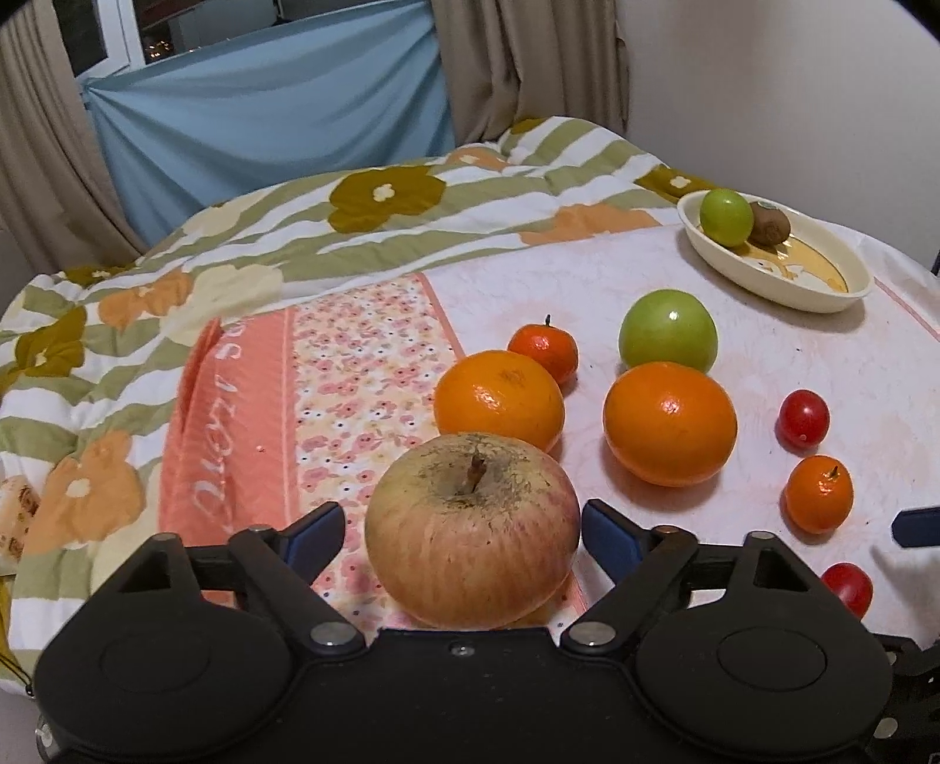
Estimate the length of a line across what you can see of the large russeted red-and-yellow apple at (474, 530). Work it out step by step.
True size ≈ 6.3 cm
Edge pixels: (365, 530), (579, 530)
Size in the image = 579 - 365 = 214 px
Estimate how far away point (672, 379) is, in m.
0.17
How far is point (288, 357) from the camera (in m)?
0.28
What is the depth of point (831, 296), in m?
0.22
